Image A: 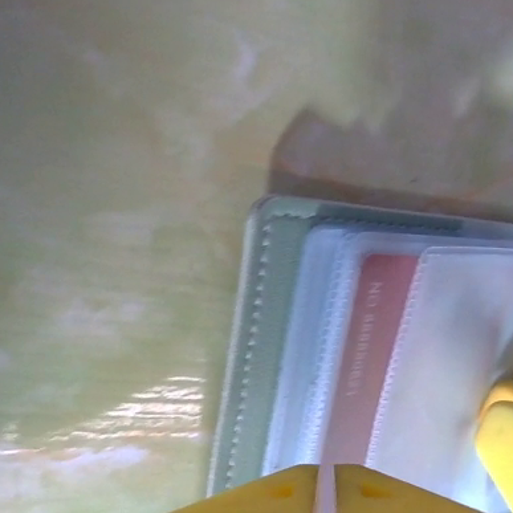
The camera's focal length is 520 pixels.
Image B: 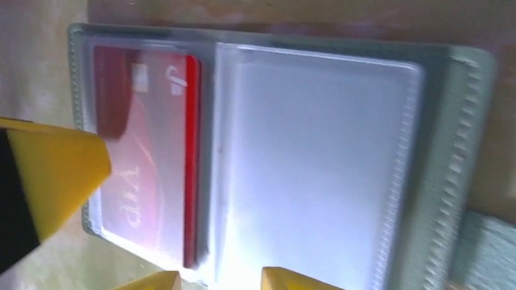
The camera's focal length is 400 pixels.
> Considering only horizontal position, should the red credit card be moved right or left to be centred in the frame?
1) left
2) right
2
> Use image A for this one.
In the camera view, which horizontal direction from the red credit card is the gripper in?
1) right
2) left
2
